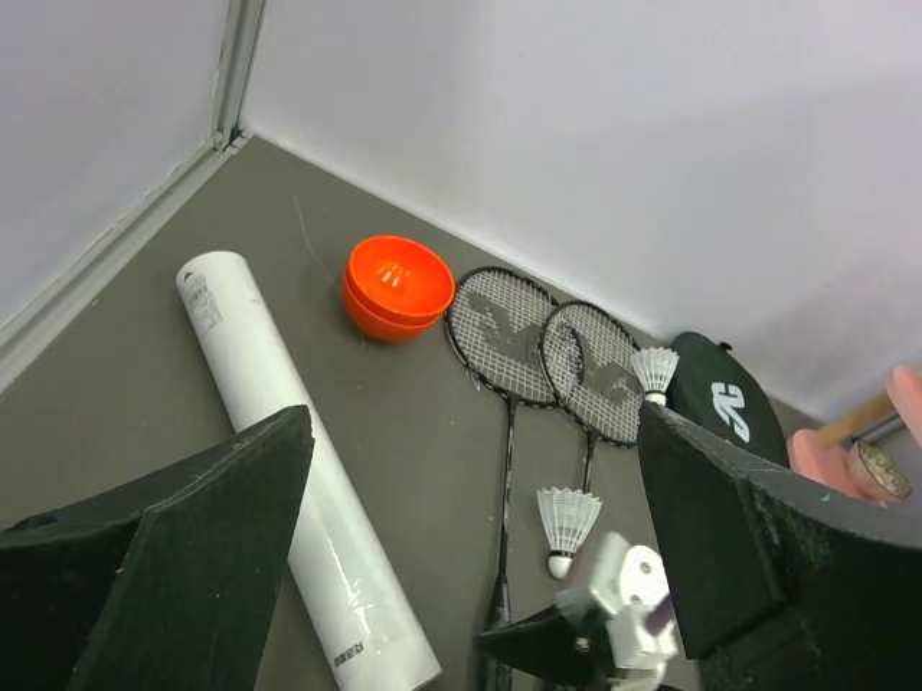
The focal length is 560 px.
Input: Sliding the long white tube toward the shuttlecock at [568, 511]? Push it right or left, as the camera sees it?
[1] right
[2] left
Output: 1
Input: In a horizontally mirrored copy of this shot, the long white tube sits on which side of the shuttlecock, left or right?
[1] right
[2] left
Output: 1
